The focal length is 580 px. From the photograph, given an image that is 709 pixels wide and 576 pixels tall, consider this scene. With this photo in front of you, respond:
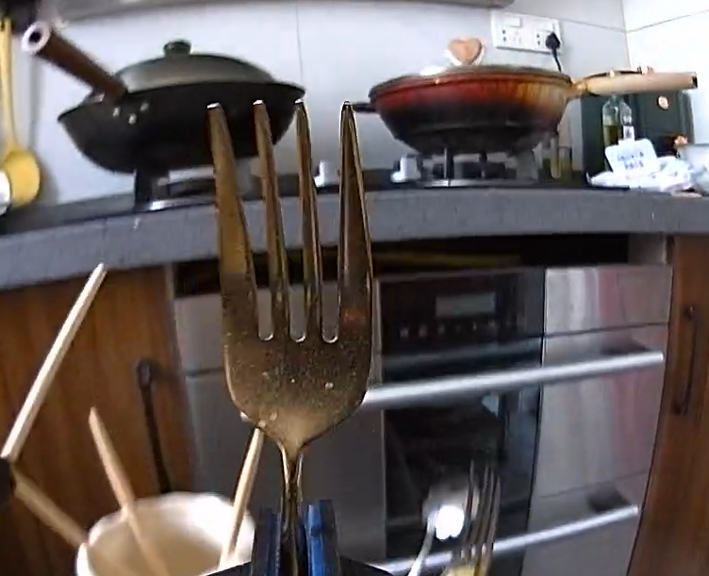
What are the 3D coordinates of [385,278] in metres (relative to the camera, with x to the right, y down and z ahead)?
(0.030, -0.010, 0.574)

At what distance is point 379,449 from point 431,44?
2.807 ft

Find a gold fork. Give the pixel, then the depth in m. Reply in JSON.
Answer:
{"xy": [298, 373], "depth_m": 0.136}

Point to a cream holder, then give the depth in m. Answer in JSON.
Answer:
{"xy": [154, 561], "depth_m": 0.244}

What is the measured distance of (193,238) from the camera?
495 millimetres

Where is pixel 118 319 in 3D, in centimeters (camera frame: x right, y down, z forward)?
(-22.1, 2.5, 51.4)

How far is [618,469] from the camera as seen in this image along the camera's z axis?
0.684 m

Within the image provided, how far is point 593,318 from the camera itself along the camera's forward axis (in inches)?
25.03

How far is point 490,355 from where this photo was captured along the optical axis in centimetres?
61.2

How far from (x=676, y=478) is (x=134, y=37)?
3.873ft

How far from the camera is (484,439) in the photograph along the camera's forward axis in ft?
2.060

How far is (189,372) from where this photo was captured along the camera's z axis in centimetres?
53.8

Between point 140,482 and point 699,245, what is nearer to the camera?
point 140,482

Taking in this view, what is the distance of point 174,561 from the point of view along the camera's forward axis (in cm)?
24.9

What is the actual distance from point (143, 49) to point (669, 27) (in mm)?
1094

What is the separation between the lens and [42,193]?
97.1 cm

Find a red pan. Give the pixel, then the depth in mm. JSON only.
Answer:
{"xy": [473, 103], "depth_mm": 764}

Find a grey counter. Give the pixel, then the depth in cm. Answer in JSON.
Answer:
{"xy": [485, 220], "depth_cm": 55.7}

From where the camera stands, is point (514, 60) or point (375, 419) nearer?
point (375, 419)

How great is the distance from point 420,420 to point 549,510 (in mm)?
234

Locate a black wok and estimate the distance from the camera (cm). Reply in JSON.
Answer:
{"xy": [183, 118], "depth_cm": 67.5}

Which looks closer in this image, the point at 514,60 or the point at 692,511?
the point at 692,511

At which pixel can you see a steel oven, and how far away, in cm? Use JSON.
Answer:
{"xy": [532, 401], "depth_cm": 63.4}
